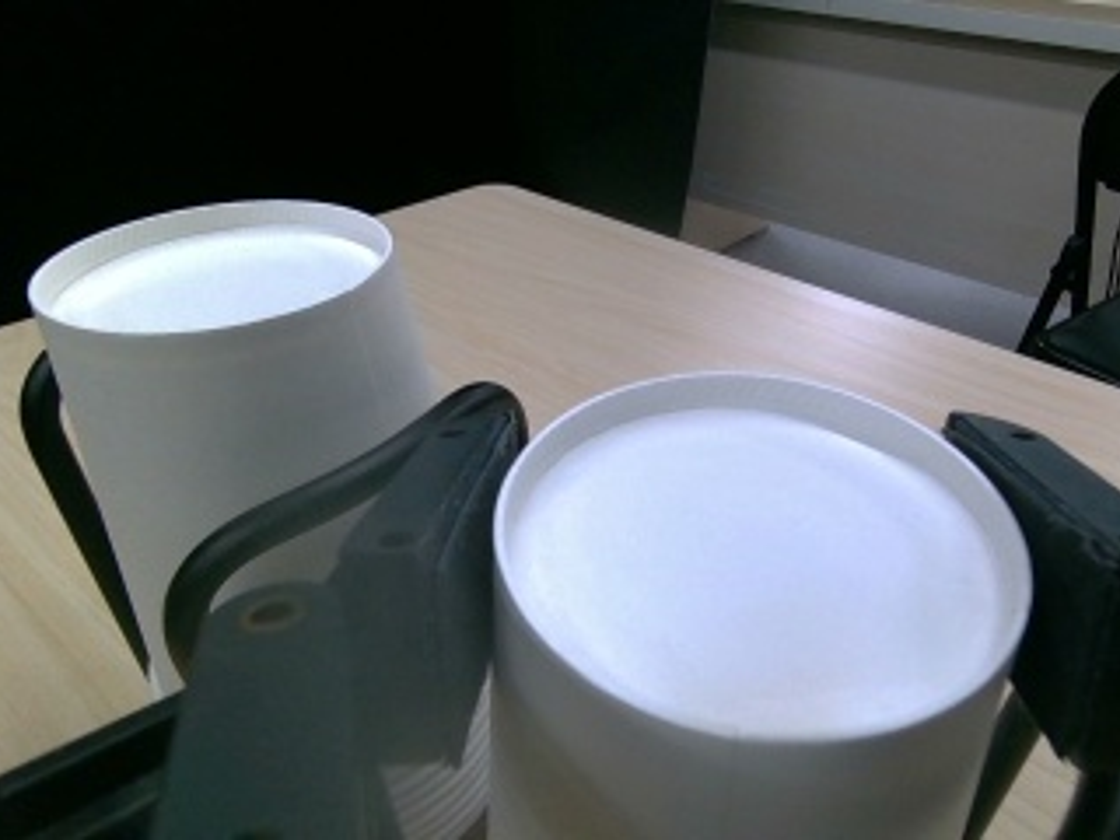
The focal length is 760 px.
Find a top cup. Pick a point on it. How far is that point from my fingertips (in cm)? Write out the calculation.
Where the fingertips would meet: at (720, 463), depth ≈ 11.2 cm
Top cup: at (761, 596), depth ≈ 7.6 cm
Forward = object depth − fingertip depth = 7.6 − 11.2 = -3.6 cm
Right of the fingertips ≈ 0.1 cm
Down from the fingertips ≈ 1.1 cm
Distance = √(forward² + right² + down²) = √((-3.6)² + 0.1² + 1.1²) = 3.8 cm
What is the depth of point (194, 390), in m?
0.11
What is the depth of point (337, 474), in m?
0.11
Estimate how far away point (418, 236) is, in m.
0.53
